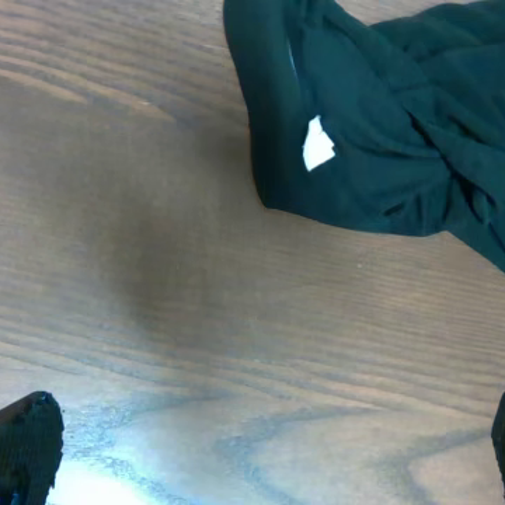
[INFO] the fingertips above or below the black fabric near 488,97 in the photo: Below
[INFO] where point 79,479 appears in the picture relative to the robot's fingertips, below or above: Below
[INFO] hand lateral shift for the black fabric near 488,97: Right by 184 millimeters
